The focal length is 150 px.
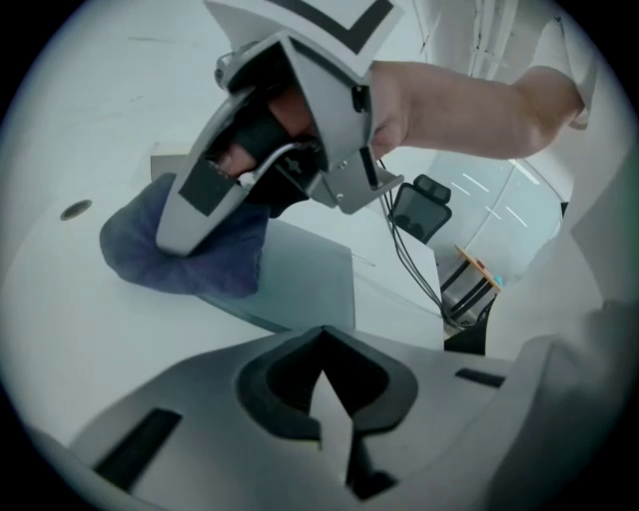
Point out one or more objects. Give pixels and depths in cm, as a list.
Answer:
- notebook (300, 274): 14.9 cm

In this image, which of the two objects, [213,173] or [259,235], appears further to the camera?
[259,235]

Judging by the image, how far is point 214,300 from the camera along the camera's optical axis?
0.318 ft

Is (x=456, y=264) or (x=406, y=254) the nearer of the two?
(x=406, y=254)

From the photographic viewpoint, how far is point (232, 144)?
6.6 cm

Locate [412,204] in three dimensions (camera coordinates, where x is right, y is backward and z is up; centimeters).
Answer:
(84.6, -120.9, 46.0)

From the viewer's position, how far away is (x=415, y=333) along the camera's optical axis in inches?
5.80

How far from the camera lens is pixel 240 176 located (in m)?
0.08

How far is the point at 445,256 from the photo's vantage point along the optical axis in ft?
6.21

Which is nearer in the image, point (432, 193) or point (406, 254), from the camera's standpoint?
point (406, 254)

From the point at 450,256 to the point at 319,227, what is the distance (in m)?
2.53

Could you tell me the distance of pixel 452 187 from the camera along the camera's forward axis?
158.0 centimetres

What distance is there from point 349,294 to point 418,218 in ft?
4.58

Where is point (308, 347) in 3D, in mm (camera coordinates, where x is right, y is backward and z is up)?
(-6, -68, -47)

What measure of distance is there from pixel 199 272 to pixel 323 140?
114mm

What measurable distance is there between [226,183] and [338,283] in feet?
0.45

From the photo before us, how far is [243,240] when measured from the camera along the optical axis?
106 mm

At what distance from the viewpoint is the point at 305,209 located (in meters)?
0.32
